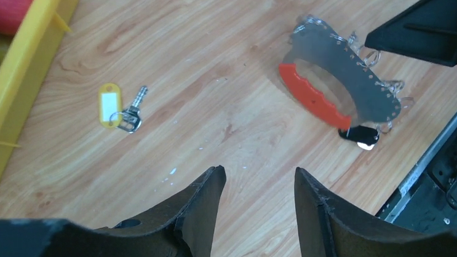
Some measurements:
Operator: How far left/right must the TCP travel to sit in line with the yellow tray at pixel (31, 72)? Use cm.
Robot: About 20.6 cm left.
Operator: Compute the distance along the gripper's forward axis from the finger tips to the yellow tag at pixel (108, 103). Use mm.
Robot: The yellow tag at pixel (108, 103): 124 mm.
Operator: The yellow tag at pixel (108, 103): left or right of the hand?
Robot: I'd say left.
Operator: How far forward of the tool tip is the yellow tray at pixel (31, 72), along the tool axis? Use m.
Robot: Something like 0.118 m.
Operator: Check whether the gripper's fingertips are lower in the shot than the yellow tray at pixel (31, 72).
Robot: Yes.
